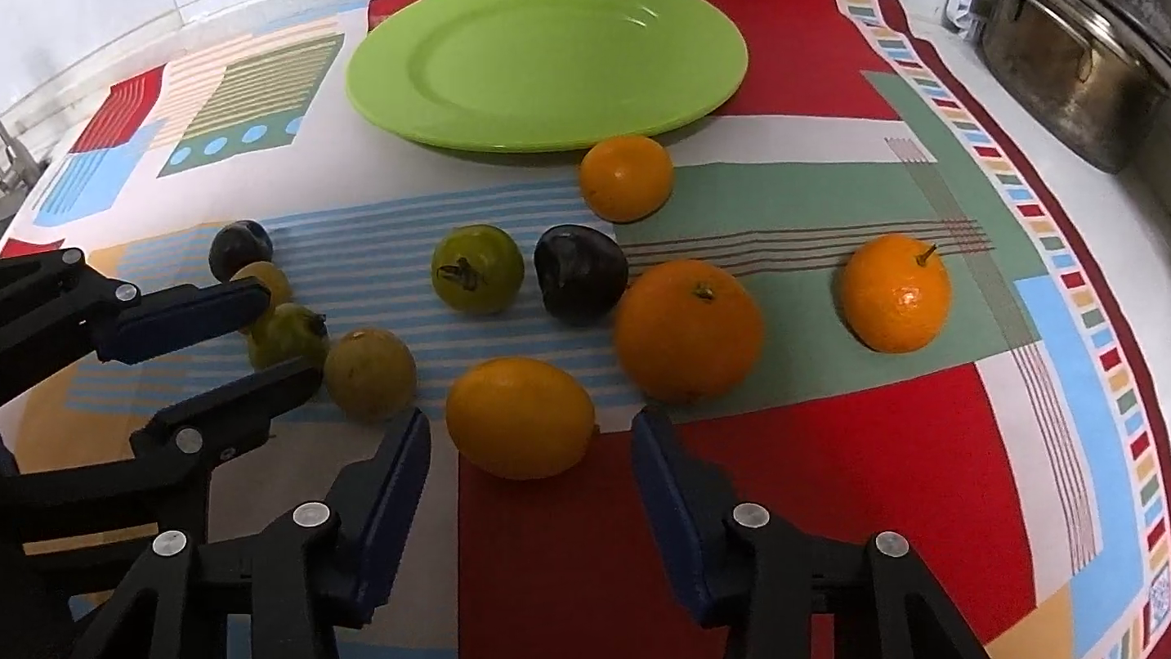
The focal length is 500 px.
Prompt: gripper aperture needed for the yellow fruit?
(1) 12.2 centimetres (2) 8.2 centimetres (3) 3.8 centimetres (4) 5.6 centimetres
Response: (3) 3.8 centimetres

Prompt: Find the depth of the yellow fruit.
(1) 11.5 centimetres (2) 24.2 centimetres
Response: (1) 11.5 centimetres

